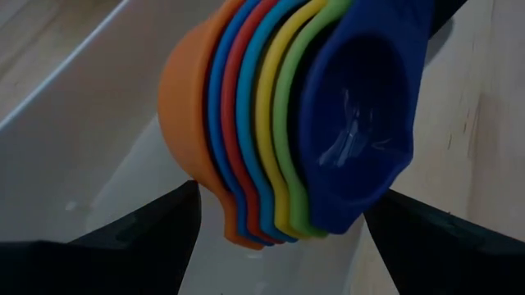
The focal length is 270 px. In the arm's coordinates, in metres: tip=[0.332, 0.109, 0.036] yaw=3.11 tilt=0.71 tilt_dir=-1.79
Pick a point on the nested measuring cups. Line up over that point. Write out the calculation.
Nested measuring cups: at (286, 123)
Going straight down, the gripper lands at: (288, 196)
Gap right in the image ≈ -0.012 m
Gap up in the image ≈ 0.010 m
Image right, in the arm's axes = (cos(yaw), sin(yaw)) = (cos(3.11), sin(3.11)) = (-1.000, 0.032)
Image up, in the arm's axes = (-sin(yaw), cos(yaw)) = (-0.032, -1.000)
Move = gap right · image right + gap up · image up = -0.012 · (-1.000, 0.032) + 0.010 · (-0.032, -1.000) = (0.012, -0.010) m
New position = tip + move = (0.332, 0.109) + (0.012, -0.010) = (0.344, 0.099) m
Length of the move = √(0.012² + (-0.010)²) = 0.016 m
Lined up already (within 0.02 m)? 0.016 < 0.02, so yes
